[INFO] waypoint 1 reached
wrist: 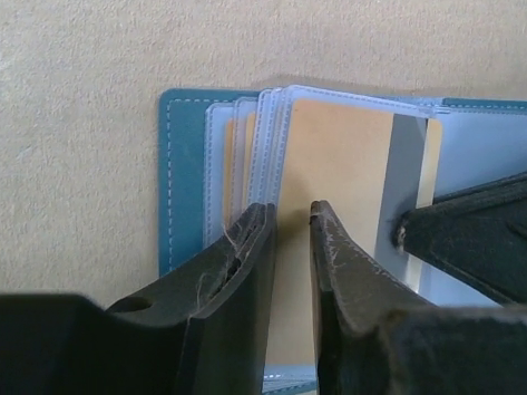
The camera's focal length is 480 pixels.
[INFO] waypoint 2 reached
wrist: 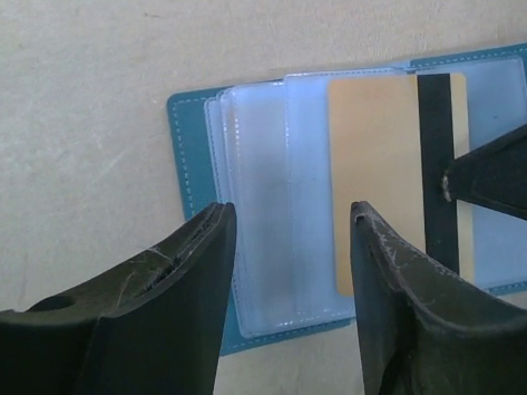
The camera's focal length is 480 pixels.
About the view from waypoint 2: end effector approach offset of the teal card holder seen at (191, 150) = 4.1 centimeters.
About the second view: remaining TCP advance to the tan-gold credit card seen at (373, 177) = 3.3 centimeters.
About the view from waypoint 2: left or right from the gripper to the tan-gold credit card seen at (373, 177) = Right.
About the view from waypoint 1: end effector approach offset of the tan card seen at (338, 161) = 2.1 centimeters.
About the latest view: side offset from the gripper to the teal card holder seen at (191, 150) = Left: 4.2 centimeters.
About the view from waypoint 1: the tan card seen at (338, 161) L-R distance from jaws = Right: 1.5 centimeters.
